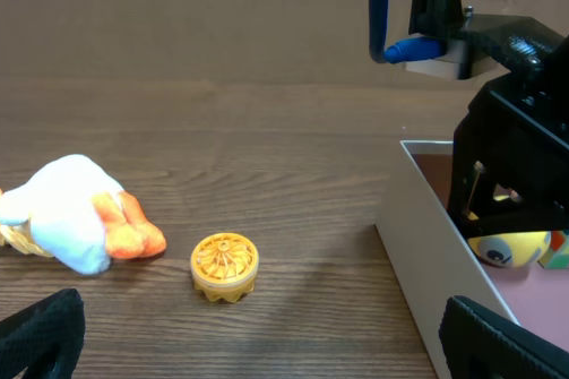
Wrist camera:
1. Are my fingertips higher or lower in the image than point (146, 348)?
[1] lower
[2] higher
2
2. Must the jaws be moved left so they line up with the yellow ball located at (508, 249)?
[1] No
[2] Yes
1
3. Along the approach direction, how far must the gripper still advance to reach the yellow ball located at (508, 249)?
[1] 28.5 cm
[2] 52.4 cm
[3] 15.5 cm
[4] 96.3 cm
3
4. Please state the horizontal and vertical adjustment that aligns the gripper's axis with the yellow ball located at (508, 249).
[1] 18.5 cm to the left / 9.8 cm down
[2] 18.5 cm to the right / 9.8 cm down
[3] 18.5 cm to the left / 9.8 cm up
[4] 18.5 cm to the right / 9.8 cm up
2
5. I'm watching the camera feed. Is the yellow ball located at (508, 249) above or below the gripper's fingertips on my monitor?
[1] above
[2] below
1
